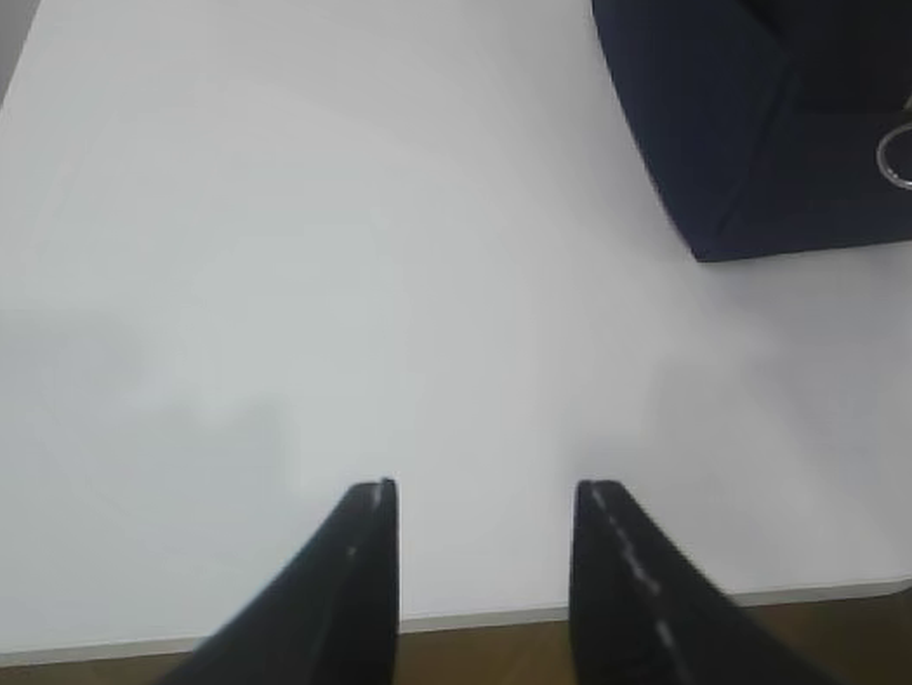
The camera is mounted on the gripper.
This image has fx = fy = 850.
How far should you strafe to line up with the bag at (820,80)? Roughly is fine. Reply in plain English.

Around 127 mm right.

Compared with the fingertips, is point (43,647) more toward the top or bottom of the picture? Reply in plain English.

Point (43,647) is nearer the bottom of the picture than the fingertips.

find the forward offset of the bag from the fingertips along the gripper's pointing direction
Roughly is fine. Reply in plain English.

The bag: 231 mm.

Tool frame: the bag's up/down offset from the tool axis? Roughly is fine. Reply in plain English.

40 mm up in the tool frame.

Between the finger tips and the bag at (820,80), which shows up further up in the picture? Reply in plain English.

In the picture, the bag at (820,80) appears further up.

